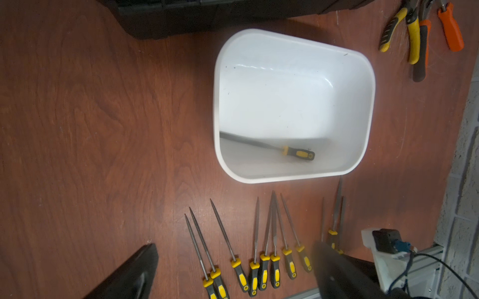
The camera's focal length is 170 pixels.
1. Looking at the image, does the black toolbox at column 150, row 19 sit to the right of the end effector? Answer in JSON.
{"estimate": false}
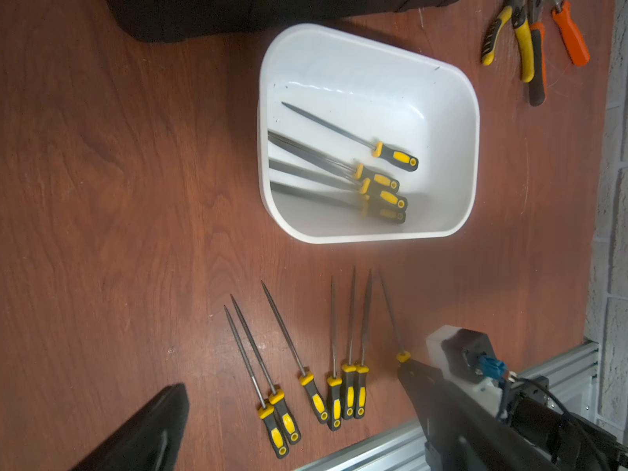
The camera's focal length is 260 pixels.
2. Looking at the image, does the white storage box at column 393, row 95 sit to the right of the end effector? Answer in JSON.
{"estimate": true}
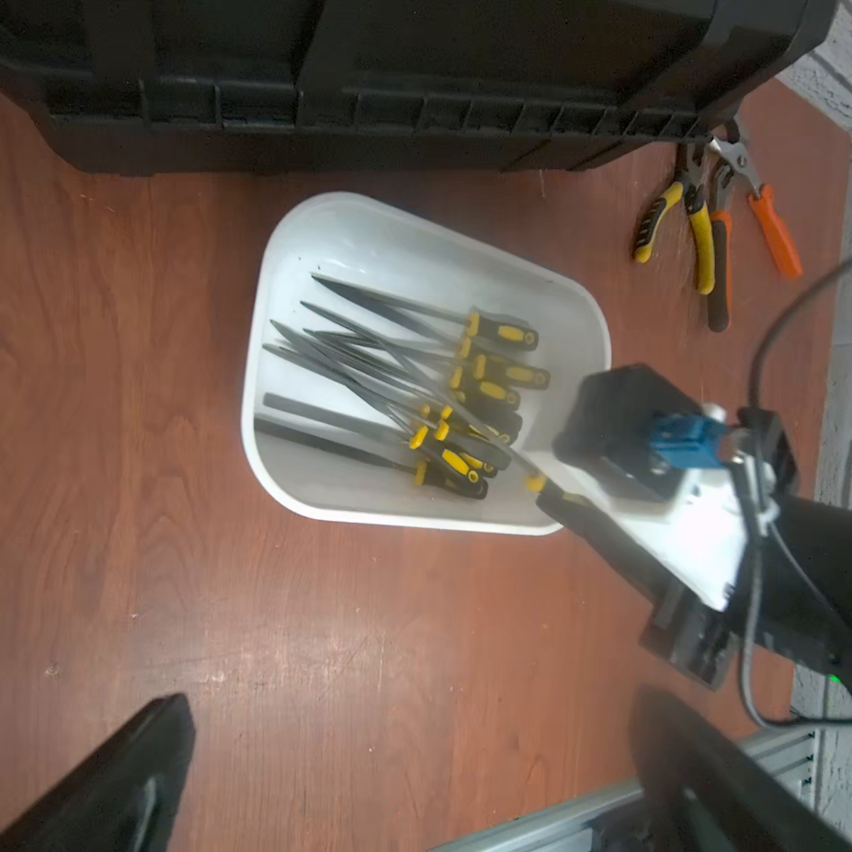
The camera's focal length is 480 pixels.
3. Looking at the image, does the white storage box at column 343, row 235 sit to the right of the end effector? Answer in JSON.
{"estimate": false}
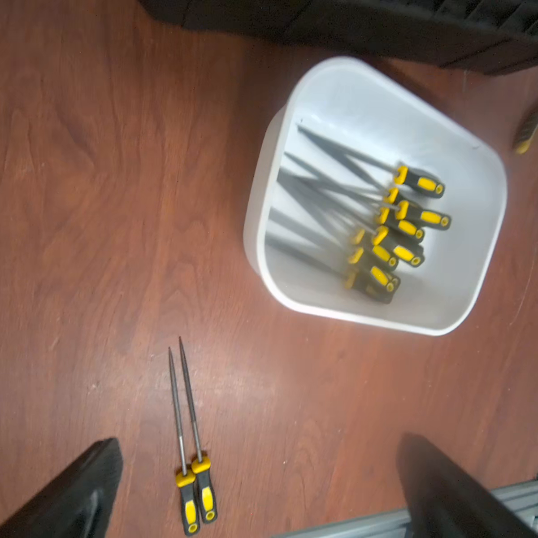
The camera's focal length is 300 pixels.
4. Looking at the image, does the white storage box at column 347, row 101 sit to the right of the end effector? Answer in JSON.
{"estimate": true}
